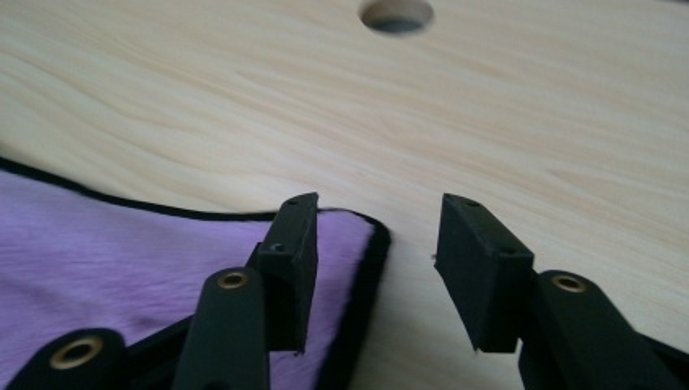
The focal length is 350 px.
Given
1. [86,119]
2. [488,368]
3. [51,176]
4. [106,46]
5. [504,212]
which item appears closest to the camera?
[488,368]

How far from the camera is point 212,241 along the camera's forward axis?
0.483 feet

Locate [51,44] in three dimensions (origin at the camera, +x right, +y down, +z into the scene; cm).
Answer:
(-19.9, -10.2, 23.9)

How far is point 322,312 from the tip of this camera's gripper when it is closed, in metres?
0.05

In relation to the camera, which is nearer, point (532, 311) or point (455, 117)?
point (532, 311)

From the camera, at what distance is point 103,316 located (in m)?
0.12

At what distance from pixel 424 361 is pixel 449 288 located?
45 millimetres

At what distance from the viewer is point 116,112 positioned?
7.86 inches

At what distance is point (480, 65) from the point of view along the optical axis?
0.667ft

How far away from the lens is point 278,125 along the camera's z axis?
0.614 ft

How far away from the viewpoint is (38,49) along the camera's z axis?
0.776ft

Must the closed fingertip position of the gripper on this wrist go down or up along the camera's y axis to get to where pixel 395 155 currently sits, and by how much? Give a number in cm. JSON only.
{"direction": "up", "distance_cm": 2.6}

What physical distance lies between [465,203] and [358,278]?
6.3cm

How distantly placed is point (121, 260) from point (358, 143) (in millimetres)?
116

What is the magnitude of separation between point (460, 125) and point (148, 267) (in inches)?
6.17

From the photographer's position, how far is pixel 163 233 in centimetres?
14.9

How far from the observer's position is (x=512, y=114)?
0.18 metres

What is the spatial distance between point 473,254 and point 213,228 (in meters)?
0.11

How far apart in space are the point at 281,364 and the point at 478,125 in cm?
14.3

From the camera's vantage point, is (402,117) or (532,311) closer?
(532,311)

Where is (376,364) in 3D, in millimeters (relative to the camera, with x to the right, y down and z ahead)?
(11, 60, 124)

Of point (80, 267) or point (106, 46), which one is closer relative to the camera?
point (80, 267)

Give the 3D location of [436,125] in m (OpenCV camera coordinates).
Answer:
(0.047, -0.035, 0.181)

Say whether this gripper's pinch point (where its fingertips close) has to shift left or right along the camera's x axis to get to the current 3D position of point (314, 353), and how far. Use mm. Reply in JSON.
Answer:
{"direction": "left", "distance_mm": 19}

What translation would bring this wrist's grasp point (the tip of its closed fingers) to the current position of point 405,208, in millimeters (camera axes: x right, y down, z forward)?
(18, 0, 44)

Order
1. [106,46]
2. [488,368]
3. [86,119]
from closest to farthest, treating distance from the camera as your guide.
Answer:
1. [488,368]
2. [86,119]
3. [106,46]

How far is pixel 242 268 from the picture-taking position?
72mm
